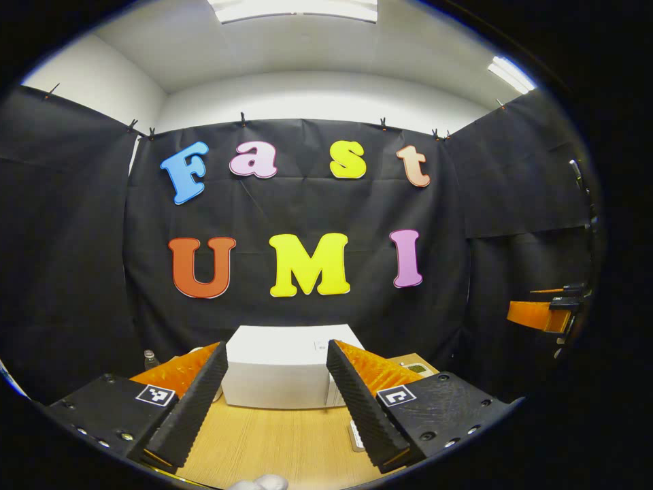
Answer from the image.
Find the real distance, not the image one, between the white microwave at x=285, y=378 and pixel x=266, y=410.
about 19.2 cm

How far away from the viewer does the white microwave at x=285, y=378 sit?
about 43.0 cm

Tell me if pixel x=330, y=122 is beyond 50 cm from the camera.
yes

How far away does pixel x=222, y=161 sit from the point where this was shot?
about 83.6 cm

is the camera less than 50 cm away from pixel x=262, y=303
no

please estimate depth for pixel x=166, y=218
about 75.4 cm

